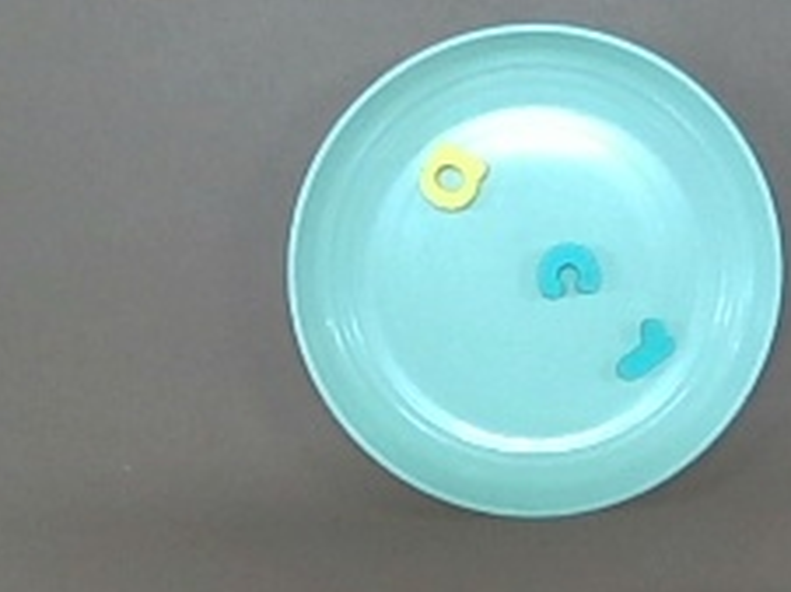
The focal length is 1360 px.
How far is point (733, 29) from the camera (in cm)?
55.2
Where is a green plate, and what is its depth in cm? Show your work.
Location: (533, 232)
Edge pixels: (360, 444), (709, 95)
Apparent size = √((709 - 360)² + (444 - 95)²) = 494 px
Real size ≈ 19.7 cm
Distance from the camera = focal length · real size / apparent size = 1360 · 19.7 / 494 = 54.2 cm
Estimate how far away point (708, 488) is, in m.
0.578
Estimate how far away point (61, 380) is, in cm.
57.7
